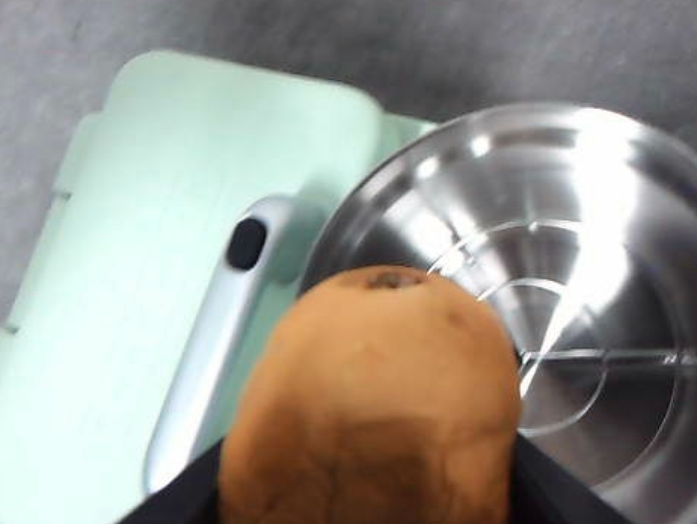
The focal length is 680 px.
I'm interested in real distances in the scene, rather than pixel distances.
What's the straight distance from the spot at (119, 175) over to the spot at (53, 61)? 21.8cm
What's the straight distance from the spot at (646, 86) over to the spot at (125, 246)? 28.0cm
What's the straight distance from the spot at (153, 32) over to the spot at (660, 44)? 33.0cm
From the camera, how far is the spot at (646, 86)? 35.7cm
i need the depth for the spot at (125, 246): 34.3cm
